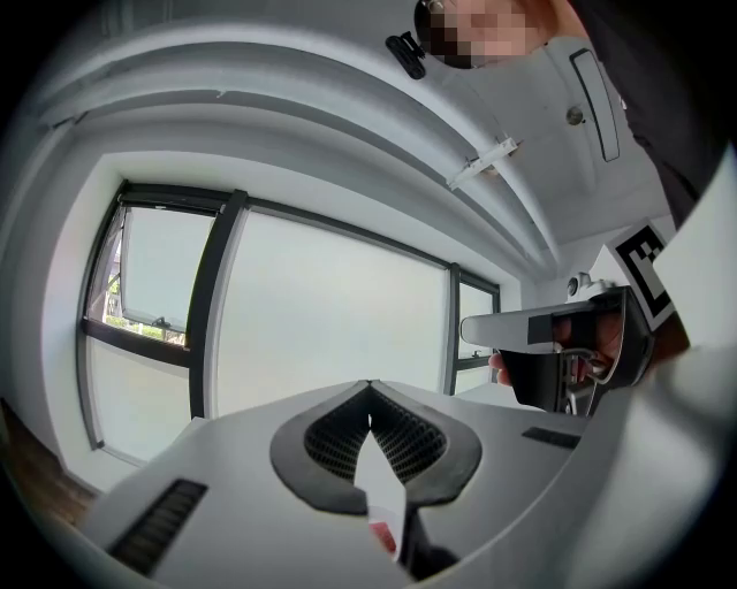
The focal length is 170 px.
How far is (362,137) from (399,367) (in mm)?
1363

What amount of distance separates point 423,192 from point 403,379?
1249 millimetres

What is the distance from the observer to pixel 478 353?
60.83 inches

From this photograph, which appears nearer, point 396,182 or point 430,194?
point 396,182

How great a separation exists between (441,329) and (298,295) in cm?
112.5

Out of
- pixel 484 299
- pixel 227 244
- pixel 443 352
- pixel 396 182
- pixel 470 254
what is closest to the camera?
pixel 227 244

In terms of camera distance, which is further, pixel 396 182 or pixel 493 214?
pixel 493 214

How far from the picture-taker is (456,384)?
4.409 ft

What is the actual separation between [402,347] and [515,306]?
1.459 m

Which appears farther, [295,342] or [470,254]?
[470,254]

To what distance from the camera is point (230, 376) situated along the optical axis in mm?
690

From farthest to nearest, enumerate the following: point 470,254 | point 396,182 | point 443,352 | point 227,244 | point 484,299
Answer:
point 484,299 → point 443,352 → point 470,254 → point 396,182 → point 227,244

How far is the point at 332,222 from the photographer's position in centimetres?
96.9

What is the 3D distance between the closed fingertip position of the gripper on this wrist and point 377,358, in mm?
1022

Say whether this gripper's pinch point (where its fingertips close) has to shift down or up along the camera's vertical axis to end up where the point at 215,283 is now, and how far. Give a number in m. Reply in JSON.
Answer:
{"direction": "up", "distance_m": 0.113}

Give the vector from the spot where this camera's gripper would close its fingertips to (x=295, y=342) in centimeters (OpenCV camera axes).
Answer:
(-39.6, 19.0, 75.4)

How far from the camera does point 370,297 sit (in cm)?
109.7

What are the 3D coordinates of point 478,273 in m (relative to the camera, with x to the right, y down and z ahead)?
(1.086, -0.230, 1.554)

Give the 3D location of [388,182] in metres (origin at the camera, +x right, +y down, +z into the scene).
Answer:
(0.107, -0.618, 0.840)

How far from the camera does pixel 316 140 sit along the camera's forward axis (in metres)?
0.665

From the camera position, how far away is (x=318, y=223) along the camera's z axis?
3.108 ft

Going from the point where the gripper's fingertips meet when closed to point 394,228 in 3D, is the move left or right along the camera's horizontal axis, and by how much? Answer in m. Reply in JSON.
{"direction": "right", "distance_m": 0.148}

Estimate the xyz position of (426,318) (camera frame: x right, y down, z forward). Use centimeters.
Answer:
(44.7, 16.9, 130.3)

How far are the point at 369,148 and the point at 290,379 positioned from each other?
49.50 inches

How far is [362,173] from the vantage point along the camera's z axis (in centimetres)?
76.8

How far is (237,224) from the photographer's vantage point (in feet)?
2.442

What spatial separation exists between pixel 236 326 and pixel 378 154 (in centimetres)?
112.9
